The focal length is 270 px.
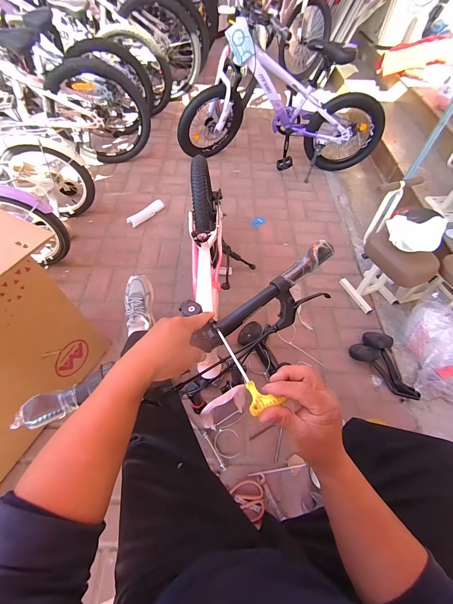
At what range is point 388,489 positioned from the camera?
486mm

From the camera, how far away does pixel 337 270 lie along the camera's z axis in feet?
4.631

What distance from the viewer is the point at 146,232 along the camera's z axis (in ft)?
4.600

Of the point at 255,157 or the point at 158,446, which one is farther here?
the point at 255,157

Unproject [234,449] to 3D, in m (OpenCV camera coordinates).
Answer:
(0.026, 0.481, 0.880)

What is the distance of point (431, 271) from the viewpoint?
41.27 inches

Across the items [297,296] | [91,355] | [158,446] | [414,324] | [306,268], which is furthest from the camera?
[297,296]

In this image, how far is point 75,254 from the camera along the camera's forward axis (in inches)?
50.60

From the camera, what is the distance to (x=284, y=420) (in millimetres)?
336

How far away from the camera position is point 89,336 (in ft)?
2.965

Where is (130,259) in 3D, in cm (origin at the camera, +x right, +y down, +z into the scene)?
(-47.1, -20.8, 132.3)

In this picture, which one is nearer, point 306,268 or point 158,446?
point 306,268

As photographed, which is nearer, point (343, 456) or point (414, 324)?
point (343, 456)

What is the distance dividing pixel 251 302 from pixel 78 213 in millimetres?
1385

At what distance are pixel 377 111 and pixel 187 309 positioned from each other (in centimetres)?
171.7

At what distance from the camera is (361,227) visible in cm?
153.7

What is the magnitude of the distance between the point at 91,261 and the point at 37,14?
1.227 m

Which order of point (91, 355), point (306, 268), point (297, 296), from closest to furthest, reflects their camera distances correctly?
point (306, 268) → point (91, 355) → point (297, 296)

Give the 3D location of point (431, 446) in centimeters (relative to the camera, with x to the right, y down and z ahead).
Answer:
(38.3, 27.0, 50.2)

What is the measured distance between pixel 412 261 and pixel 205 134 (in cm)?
139.3

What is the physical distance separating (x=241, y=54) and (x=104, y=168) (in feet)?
3.249

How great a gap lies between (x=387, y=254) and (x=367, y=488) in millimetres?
903

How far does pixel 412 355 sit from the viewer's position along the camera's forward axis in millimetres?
1094
